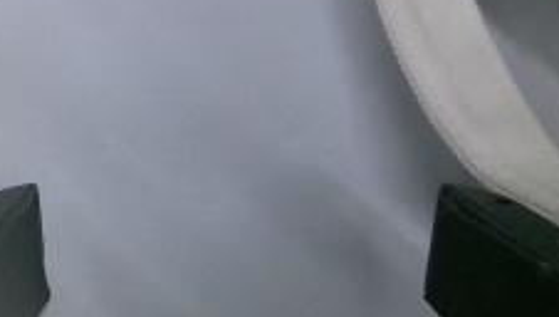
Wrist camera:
What is the distance between the camera and the loose white strap seen at column 458, row 73? Round it. Spell it out.
Thirteen centimetres.
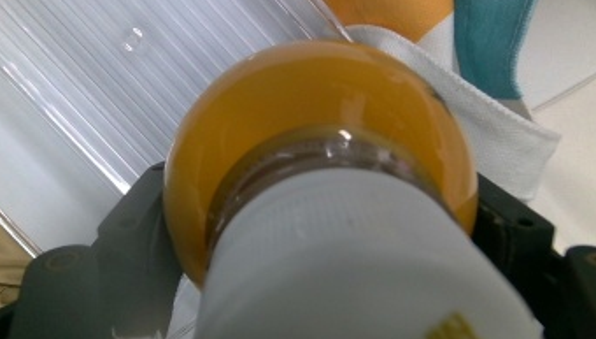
What is the distance between the camera and point column 130, row 271? Round it. Spell it out.
Seven centimetres.
